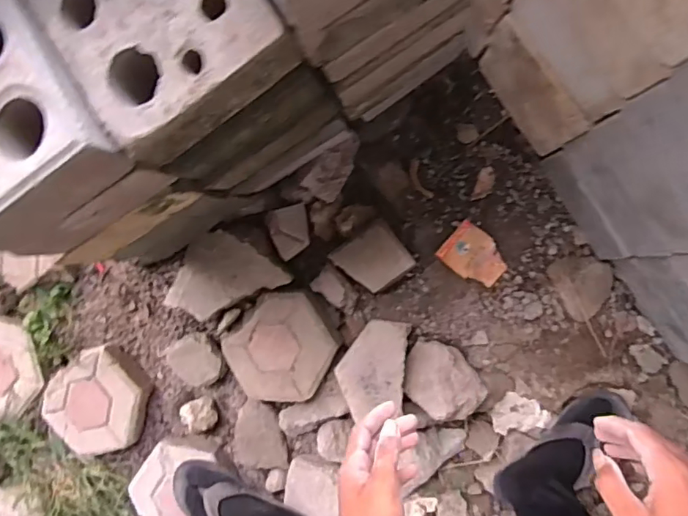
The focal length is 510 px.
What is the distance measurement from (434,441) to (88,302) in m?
0.738

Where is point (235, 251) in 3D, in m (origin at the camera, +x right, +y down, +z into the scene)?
(-0.203, -0.013, 0.937)

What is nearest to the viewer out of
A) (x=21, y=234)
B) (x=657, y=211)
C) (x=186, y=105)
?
(x=186, y=105)

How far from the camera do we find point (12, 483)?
1.043 meters

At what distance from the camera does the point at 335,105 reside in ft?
2.245

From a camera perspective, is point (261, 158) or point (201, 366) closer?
point (261, 158)

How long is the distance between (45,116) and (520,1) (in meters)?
0.606

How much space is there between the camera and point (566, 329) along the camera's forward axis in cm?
93.8

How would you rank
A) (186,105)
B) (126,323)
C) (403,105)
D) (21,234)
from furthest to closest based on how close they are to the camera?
(126,323) → (403,105) → (21,234) → (186,105)

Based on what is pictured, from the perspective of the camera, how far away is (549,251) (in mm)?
930

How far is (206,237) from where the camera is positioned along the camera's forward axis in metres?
0.933

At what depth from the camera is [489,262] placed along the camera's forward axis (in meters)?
0.942

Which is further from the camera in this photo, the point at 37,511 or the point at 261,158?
the point at 37,511

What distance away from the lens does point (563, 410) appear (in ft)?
3.132

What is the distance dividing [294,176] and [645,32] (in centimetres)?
57.7

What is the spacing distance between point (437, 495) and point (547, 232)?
527mm

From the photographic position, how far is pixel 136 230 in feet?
2.324

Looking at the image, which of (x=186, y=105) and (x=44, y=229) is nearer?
(x=186, y=105)

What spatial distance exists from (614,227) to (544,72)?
0.263 metres

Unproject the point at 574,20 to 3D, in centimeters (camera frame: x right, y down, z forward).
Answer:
(26.9, -28.1, 60.8)

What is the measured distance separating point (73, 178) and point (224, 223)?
43.6 cm

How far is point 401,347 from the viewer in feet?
3.012

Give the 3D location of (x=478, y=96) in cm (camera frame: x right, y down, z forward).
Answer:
(24.0, -29.3, 92.5)
